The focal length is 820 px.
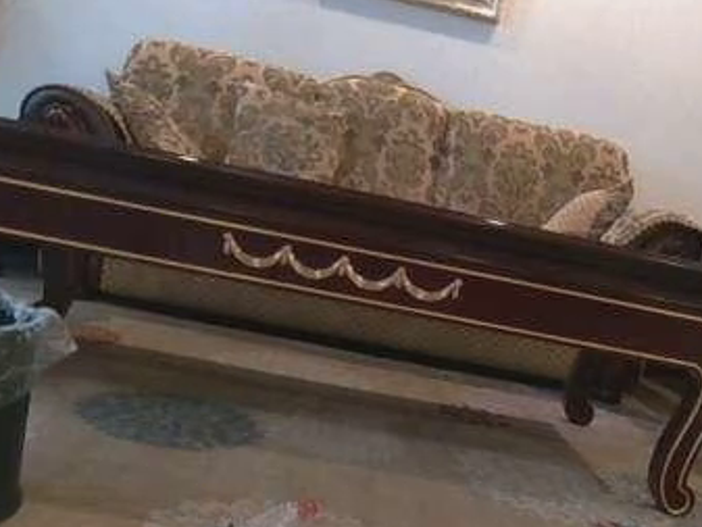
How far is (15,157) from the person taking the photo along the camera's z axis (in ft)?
5.060

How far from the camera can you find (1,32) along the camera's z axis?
3.590 m

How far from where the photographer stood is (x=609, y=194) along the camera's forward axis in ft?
9.714

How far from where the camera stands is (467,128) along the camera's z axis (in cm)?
336.9

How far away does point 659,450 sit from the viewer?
64.55 inches

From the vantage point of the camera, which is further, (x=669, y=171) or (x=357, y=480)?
(x=669, y=171)

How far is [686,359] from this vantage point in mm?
1585

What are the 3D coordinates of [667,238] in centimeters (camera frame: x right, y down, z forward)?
(106.2, -8.3, 271.3)

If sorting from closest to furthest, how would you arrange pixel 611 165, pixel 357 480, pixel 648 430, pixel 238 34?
pixel 357 480 → pixel 648 430 → pixel 611 165 → pixel 238 34

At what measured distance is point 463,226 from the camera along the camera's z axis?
4.957 feet

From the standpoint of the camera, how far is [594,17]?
3621 millimetres

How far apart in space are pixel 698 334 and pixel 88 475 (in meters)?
1.164

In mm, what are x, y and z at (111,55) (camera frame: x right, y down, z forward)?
(-1007, -870, 3604)

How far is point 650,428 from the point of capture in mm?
2441

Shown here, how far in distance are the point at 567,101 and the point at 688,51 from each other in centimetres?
57.5

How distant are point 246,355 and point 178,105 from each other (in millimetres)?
1321

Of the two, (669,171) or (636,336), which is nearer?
(636,336)

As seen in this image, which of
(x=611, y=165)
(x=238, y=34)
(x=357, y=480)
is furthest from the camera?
(x=238, y=34)

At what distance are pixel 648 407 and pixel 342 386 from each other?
4.062 feet

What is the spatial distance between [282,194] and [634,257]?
0.664m

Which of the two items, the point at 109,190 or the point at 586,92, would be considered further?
the point at 586,92

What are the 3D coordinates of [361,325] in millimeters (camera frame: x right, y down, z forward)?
(37, 213, 2750)

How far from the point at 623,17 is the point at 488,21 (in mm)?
594
